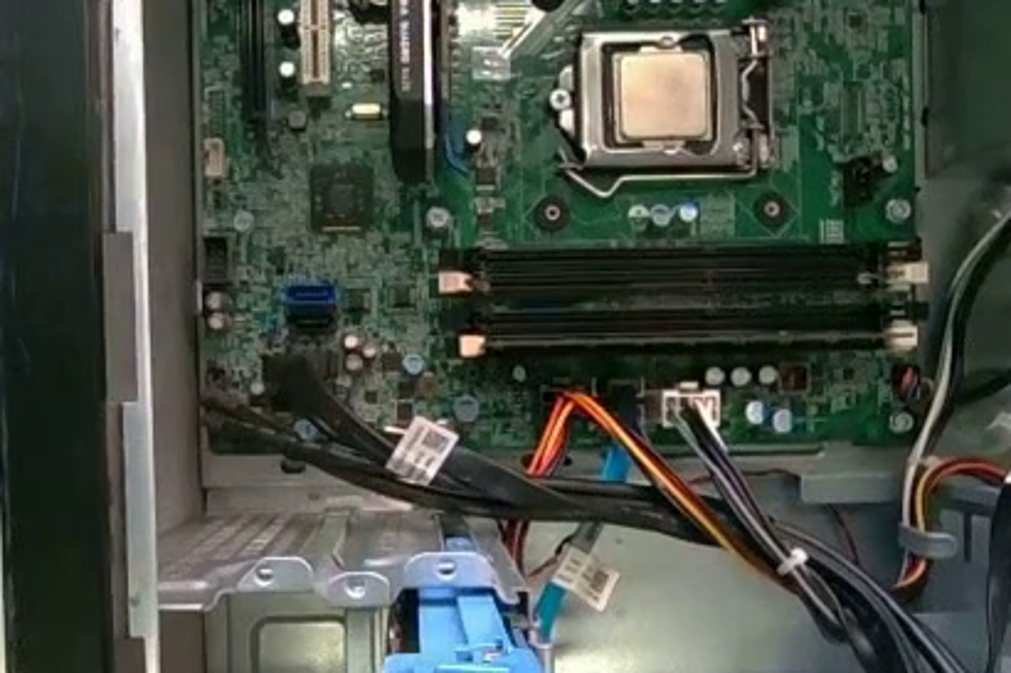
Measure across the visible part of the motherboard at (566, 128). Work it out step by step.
Real size ≈ 24.3 cm
Endpoints: (200, 128), (916, 128)
Size in pixels = 916 - 200 = 716 px
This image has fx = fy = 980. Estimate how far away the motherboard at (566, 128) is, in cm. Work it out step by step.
Distance from the camera = focal length · real size / size in pixels = 980 · 24.3 / 716 = 33.3 cm
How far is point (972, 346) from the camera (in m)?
0.336
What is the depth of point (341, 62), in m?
0.327
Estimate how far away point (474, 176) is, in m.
0.329
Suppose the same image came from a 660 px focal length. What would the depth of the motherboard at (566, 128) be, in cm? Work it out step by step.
Distance from the camera = focal length · real size / size in pixels = 660 · 24.3 / 716 = 22.4 cm
